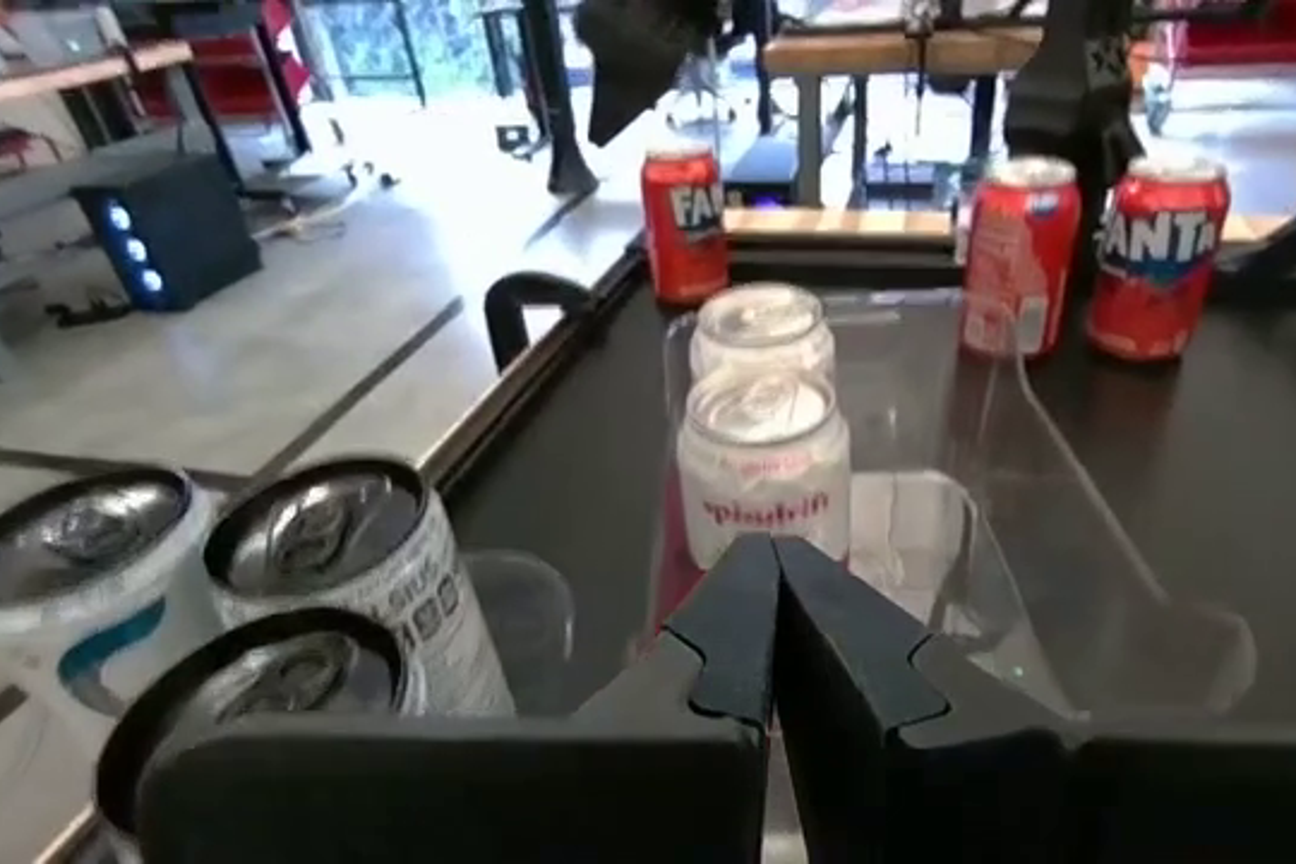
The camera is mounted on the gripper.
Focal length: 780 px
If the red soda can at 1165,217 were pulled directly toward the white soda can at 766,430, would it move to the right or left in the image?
left
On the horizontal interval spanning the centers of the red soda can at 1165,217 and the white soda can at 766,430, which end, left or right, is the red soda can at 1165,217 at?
right
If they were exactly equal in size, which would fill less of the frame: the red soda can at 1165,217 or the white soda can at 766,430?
the red soda can
